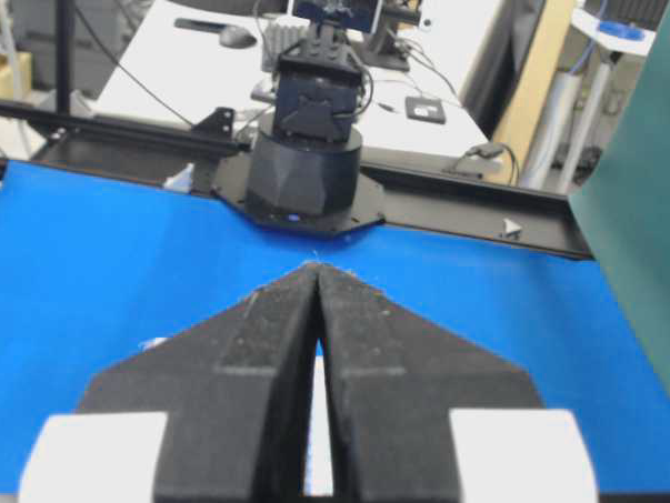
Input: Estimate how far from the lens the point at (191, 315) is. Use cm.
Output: It's about 63cm away.
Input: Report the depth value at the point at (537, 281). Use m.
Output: Close to 0.80m.
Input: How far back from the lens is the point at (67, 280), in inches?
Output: The depth is 25in.
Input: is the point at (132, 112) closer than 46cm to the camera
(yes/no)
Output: no
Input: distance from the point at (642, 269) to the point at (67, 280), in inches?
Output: Roughly 21in in a straight line.
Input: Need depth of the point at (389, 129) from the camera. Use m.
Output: 1.18m or so.
